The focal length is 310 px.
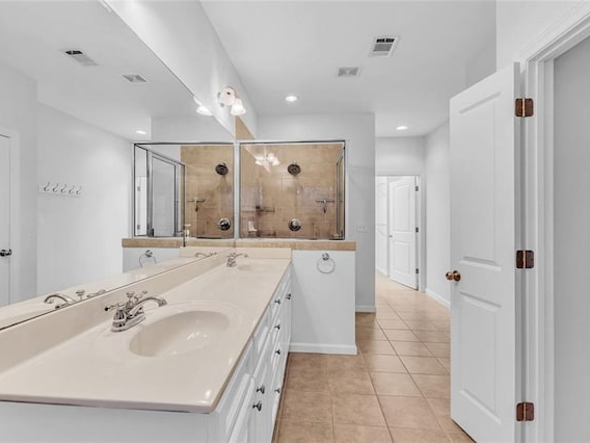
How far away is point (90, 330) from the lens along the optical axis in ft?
3.41

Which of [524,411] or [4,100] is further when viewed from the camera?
[524,411]

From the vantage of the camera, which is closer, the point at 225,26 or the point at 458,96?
the point at 458,96

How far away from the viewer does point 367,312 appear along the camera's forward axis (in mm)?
4334

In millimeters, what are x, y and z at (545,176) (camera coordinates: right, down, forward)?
(1183, -214, 1511)

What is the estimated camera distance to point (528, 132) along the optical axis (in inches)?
60.3

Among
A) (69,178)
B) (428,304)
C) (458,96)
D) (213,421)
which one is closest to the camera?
(213,421)

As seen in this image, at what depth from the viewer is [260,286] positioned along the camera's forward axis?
1.72m

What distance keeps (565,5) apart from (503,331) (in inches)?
58.3

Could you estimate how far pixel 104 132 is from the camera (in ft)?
4.06

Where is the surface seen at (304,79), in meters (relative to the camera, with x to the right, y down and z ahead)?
(0.10, -1.48, 3.28)

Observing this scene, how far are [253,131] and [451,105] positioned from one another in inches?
108

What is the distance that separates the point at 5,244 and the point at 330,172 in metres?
3.38

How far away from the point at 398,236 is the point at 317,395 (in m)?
4.48

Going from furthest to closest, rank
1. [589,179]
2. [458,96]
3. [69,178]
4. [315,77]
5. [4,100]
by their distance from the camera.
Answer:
[315,77] > [458,96] > [589,179] > [69,178] > [4,100]

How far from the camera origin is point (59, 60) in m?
0.98

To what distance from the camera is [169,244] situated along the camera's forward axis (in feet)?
6.13

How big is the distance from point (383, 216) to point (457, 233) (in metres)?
5.31

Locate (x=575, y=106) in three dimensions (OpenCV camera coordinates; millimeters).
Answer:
(1317, -539, 1505)

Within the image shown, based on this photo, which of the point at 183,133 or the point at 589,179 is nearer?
the point at 589,179

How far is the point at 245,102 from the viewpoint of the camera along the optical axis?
139 inches

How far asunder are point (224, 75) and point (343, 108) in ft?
6.27

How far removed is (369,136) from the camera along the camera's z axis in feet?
14.3
